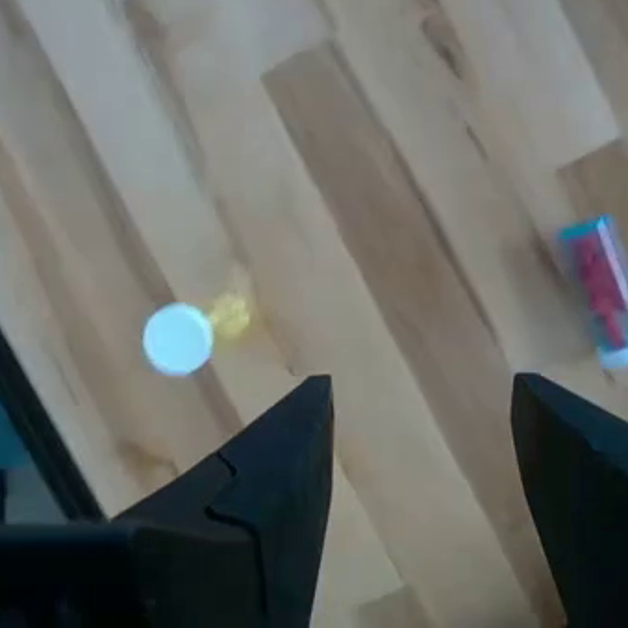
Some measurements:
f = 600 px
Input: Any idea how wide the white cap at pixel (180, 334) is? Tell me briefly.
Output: It's about 2.5 cm across.
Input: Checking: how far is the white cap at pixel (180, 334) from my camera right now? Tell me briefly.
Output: 22.0 cm or so.
